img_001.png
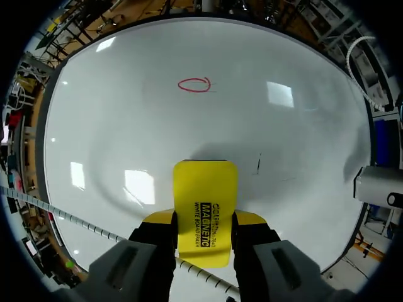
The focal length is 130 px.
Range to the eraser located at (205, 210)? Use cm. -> 9.2
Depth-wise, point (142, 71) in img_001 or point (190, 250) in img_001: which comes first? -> point (190, 250) in img_001
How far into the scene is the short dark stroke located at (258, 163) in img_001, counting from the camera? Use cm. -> 14.0
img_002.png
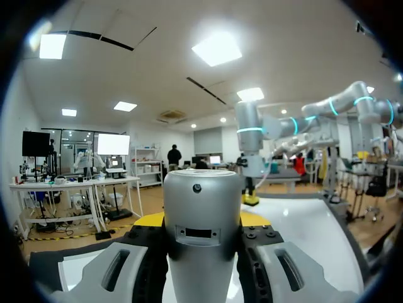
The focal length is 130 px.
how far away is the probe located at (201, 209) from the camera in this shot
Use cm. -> 7.0
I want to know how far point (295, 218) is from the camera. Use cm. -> 38.6
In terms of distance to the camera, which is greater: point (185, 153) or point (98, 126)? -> point (185, 153)
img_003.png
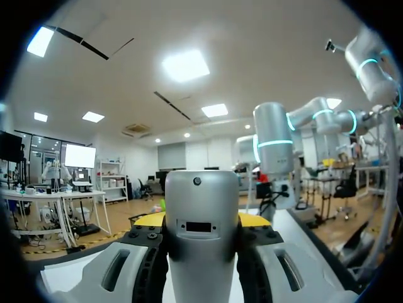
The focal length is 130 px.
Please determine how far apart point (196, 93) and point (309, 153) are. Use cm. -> 493.4
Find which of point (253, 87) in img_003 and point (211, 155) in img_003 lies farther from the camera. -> point (211, 155) in img_003
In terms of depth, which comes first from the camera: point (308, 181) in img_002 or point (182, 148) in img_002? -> point (308, 181) in img_002
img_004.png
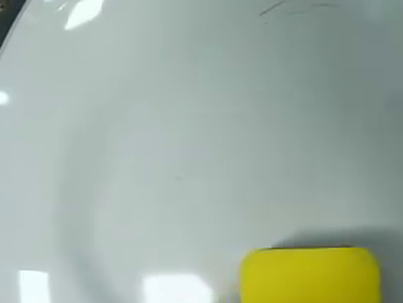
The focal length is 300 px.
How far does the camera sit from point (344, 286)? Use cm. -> 8.4
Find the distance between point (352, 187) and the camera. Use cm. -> 11.6
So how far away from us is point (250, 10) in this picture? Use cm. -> 17.1
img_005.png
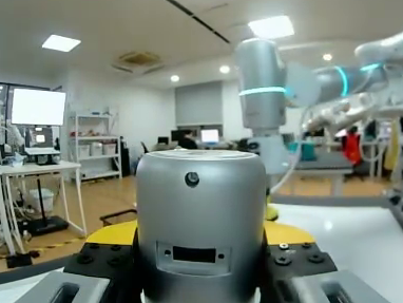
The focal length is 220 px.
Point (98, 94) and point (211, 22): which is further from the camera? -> point (98, 94)
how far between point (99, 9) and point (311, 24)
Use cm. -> 304.8
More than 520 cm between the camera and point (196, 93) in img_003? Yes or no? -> no
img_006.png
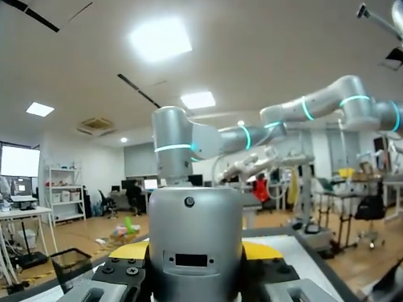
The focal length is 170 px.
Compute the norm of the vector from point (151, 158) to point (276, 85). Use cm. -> 446.0
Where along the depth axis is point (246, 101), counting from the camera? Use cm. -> 352.4
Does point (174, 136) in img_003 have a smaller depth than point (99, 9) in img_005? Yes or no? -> no
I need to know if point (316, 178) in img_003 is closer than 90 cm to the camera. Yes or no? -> no
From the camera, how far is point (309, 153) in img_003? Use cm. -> 426.0
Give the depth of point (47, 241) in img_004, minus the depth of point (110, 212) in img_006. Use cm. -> -454.1
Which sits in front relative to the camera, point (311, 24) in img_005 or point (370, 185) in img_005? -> point (311, 24) in img_005
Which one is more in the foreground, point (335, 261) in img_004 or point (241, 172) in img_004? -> point (335, 261) in img_004
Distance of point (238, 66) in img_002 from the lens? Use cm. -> 202.5
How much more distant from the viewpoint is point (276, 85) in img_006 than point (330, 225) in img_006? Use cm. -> 73.5
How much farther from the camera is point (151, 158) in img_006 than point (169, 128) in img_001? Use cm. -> 553.0
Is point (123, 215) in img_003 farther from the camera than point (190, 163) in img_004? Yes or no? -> yes
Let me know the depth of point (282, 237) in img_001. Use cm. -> 14.2
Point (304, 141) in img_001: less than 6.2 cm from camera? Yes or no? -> no
